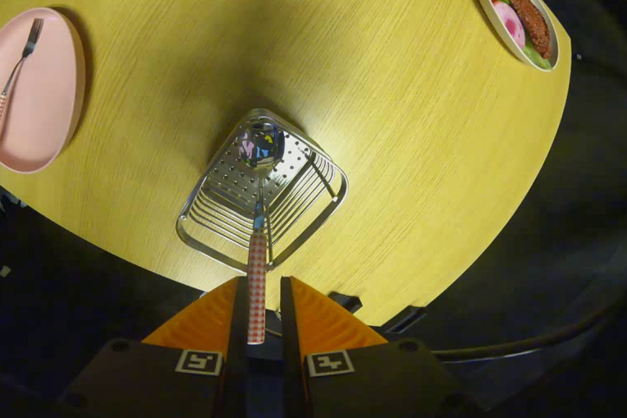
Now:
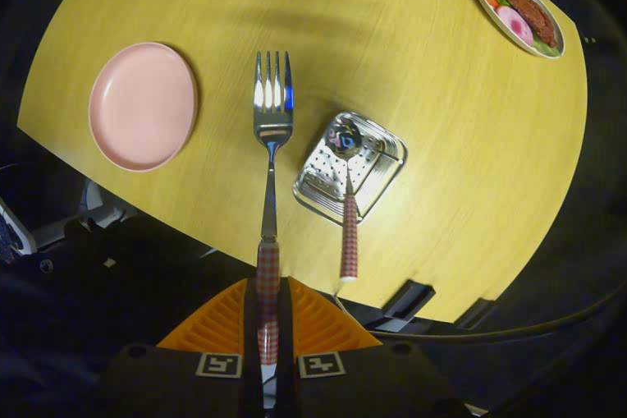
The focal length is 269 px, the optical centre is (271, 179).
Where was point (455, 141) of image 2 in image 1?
[408, 148]
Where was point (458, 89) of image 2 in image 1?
[424, 85]
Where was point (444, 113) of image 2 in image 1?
[400, 113]
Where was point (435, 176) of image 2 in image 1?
[375, 187]
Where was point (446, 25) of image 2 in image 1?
[426, 4]
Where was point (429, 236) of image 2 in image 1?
[359, 251]
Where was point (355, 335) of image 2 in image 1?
on the gripper
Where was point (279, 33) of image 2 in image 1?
out of view
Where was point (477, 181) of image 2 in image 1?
[424, 194]
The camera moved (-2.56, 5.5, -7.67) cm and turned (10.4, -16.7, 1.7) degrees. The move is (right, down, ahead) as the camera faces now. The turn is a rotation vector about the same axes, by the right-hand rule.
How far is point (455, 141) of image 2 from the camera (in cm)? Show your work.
In image 1: (408, 148)
Lens distortion: too large to triangulate
Depth by eye ≈ 28.1 cm
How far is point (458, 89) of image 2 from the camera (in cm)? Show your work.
In image 1: (424, 85)
Lens distortion: too large to triangulate
Depth by eye ≈ 26.6 cm
